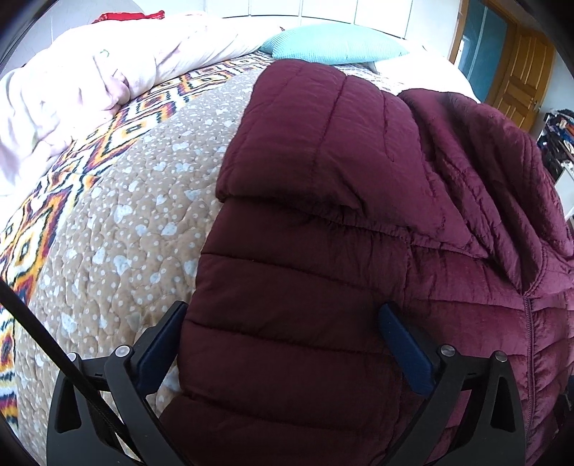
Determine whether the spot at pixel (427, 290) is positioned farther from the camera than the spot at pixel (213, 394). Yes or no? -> Yes
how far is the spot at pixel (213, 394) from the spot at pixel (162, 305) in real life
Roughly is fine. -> Close to 0.06m.
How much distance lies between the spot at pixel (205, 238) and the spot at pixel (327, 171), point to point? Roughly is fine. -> I'd say 0.08m.
